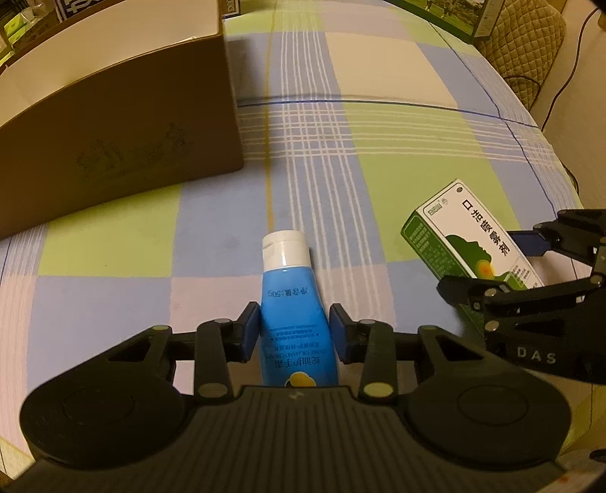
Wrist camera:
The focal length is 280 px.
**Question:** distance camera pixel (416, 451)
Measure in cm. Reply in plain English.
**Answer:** 3.9 centimetres from the camera.

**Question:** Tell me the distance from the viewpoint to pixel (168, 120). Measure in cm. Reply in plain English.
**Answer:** Its depth is about 15.4 centimetres.

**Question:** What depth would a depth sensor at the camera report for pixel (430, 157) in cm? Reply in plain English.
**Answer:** Close to 23.3 centimetres.

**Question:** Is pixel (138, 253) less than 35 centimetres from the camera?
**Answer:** Yes

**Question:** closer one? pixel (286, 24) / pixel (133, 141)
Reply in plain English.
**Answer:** Closer: pixel (133, 141)

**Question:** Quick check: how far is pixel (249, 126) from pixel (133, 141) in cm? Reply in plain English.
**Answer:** About 11.4 centimetres.

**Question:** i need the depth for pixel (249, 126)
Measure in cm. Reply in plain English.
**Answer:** Close to 24.3 centimetres.

